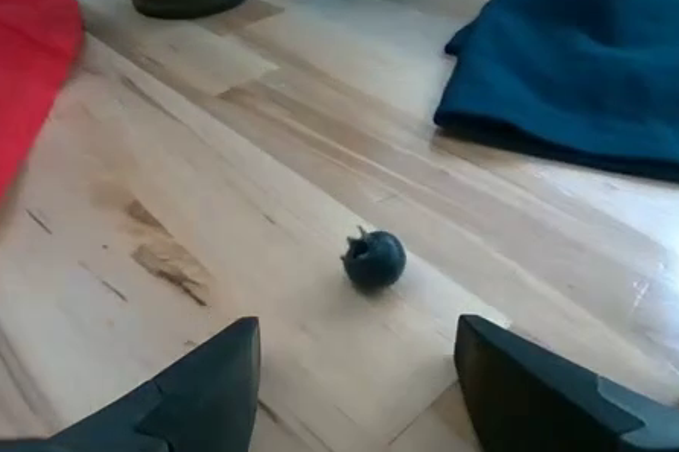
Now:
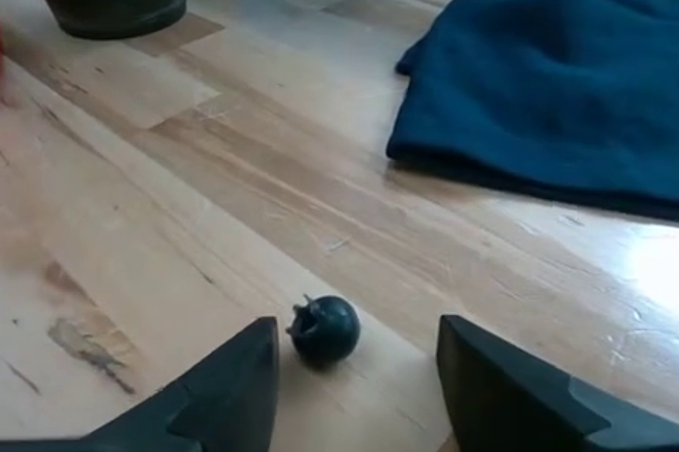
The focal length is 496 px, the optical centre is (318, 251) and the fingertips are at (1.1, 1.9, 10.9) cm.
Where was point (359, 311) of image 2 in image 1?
[405, 246]
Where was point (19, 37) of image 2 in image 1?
[99, 16]
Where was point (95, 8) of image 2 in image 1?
out of view
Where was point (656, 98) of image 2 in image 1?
out of view
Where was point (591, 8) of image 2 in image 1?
out of view
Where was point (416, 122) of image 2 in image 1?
[462, 95]
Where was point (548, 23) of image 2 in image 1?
[596, 9]
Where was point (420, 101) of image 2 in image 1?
[467, 77]
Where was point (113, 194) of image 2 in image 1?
[185, 148]
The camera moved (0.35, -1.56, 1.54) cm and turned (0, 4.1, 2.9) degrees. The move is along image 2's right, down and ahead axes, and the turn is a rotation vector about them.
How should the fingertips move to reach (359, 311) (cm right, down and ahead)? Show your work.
Match in image 1: (405, 246)
Lens distortion: small
Without the rotation = (405, 246) rotated by (0, -4.1, -2.9) degrees = (368, 243)
Parallax in y = 243 - 311 = -68 px
Pixels from centre = 243 - 251 = -8 px
Depth = (focal length · move down - pixels from centre · move ahead) / parallax = (496 · (-1.56) - (-8) · 1.54) / (-68) = (-773.76 - (-12.32)) / (-68) = -761.44 / (-68) = 11.2 cm
Right of the camera = (x - centre x) · depth / focal length = (359 - 318) · 11.2 / 496 = 0.9 cm
Down from the camera = (y - centre y) · depth / focal length = (311 - 251) · 11.2 / 496 = 1.4 cm
Offset = (right, down, depth) - fingertips = (0.9, 1.4, 11.2) - (1.1, 1.9, 10.9) = (-0.2, -0.5, 0.3) cm
If I closed now, would that point be between the fingertips? yes
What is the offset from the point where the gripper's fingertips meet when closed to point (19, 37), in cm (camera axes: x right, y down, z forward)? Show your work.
Match in image 1: (99, 16)
Lens distortion: small
Without the rotation = (99, 16) rotated by (0, -4.1, -2.9) degrees = (43, 20)
Parallax in x = 43 - 19 = 24 px
Pixels from centre = 43 - 318 = -275 px
Depth = (focal length · move right - pixels from centre · move ahead) / parallax = (496 · 0.35 - (-275) · 1.54) / 24 = (173.6 - (-423.5)) / 24 = 597.1 / 24 = 24.9 cm
Right of the camera ≈ -15.3 cm
Down from the camera ≈ -10.9 cm
Offset = (right, down, depth) - fingertips = (-15.3, -10.9, 24.9) - (1.1, 1.9, 10.9) = (-16.4, -12.8, 14.0) cm
If I closed now, would that point be between the fingertips? no
